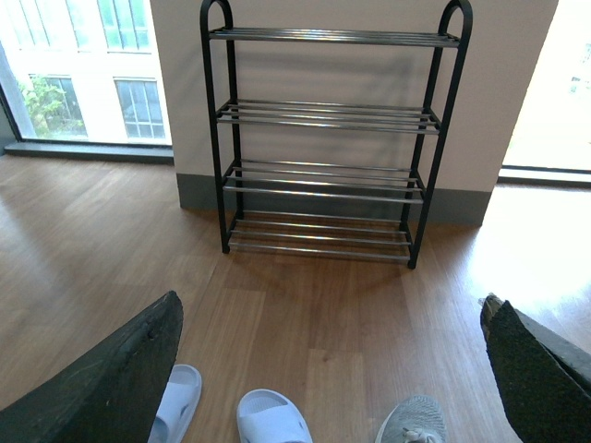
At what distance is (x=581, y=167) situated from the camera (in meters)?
1.435

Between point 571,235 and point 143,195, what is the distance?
1.294 m

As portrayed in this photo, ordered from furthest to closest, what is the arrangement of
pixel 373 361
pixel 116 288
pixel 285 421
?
pixel 116 288, pixel 373 361, pixel 285 421

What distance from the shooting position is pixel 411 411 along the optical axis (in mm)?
589

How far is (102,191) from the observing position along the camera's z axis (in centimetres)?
124.0

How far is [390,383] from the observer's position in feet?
2.120

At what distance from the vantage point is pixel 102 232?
3.373ft

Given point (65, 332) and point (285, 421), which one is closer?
point (285, 421)

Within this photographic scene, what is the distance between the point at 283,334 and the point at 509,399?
2.210 ft

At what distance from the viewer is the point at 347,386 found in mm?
642

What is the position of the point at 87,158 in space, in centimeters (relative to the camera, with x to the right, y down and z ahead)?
(-83.3, -27.2, 147.3)

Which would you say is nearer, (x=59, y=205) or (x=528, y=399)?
(x=528, y=399)

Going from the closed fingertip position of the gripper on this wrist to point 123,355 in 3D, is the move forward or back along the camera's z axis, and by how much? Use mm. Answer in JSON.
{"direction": "back", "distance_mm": 28}

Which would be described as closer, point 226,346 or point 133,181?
point 226,346

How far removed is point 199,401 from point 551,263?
0.889 metres

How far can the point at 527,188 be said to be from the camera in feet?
4.132

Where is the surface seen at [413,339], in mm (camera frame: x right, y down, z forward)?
(235, 224, 726)

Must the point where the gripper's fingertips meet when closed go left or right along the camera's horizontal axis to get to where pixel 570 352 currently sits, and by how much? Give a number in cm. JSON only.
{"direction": "right", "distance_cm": 4.8}

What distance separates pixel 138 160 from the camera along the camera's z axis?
1.473 metres

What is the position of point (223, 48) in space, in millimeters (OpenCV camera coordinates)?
(-167, -422, 872)

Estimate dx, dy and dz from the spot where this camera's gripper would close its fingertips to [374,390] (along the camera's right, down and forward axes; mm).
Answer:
(130, 265, 534)

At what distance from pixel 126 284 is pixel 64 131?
125.6 cm

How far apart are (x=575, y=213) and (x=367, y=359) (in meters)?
0.893

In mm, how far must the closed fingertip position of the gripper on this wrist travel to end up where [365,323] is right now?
697

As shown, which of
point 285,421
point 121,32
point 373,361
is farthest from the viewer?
point 121,32

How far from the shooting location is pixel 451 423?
58.7cm

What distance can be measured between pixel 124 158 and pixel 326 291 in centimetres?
107.6
